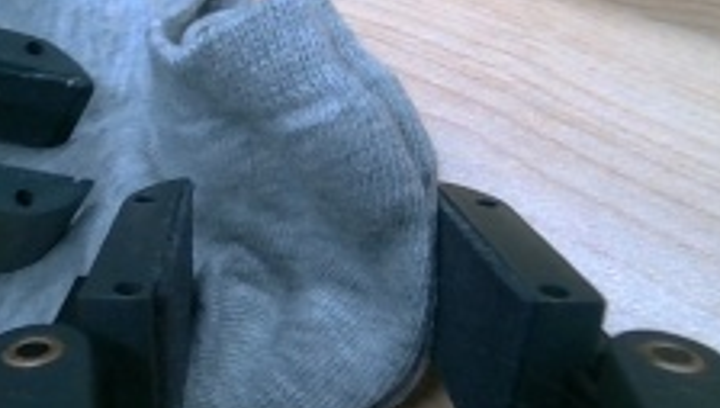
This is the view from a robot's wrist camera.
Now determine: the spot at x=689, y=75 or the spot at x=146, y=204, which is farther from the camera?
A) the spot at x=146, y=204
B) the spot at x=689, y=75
B
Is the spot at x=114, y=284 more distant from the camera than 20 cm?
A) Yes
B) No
B
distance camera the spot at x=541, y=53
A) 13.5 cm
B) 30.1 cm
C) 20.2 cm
A
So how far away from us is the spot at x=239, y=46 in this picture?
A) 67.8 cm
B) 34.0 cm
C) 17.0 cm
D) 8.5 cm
D
